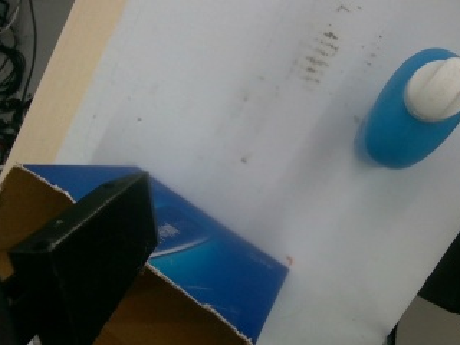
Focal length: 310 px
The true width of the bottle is 5.0 cm.
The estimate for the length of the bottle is 8.5 cm.
